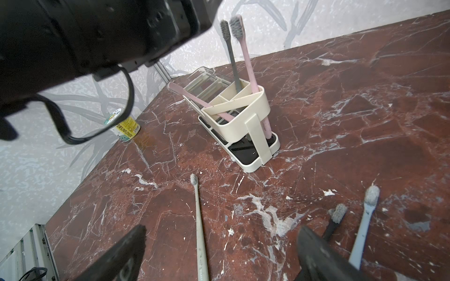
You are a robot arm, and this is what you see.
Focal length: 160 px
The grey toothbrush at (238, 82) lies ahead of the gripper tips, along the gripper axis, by 20.3 centimetres.
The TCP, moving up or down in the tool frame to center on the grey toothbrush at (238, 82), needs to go 5.4 centimetres up.
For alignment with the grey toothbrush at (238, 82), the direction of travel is right.
